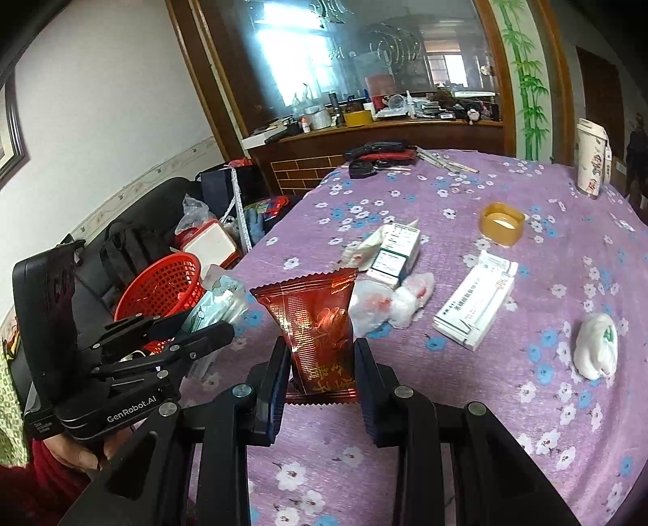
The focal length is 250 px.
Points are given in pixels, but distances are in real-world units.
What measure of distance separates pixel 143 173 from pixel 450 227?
159.7 cm

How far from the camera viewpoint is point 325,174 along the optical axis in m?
1.040

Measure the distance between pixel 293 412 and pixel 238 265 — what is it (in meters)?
0.277

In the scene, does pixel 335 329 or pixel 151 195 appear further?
pixel 151 195

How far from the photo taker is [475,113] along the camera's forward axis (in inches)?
20.93

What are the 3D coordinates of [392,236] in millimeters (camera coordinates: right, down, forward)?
(84, -50, 274)

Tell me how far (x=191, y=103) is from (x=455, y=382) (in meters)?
1.939

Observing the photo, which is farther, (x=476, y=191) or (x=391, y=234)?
(x=476, y=191)

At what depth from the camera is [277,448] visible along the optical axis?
178 mm

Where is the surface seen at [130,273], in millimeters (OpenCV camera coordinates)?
(-749, -24, 779)

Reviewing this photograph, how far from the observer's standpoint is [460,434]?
6.6cm

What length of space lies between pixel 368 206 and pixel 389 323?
0.901 ft

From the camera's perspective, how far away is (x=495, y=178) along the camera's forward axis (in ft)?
1.411

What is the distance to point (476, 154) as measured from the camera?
0.548 meters

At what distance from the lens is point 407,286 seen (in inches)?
9.32

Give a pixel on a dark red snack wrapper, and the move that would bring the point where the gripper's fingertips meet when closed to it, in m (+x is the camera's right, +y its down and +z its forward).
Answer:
(320, 328), offset (0.000, -0.011, -0.002)

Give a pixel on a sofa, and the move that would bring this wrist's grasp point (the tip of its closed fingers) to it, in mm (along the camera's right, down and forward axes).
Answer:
(177, 197), offset (-772, -486, 1013)

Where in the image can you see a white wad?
[595, 350]

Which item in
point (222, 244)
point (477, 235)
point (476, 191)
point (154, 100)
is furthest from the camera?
point (154, 100)

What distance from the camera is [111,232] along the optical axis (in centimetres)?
73.5

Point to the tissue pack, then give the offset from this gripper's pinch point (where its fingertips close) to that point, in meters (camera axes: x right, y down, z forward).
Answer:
(217, 302), offset (-0.078, -0.020, 0.048)
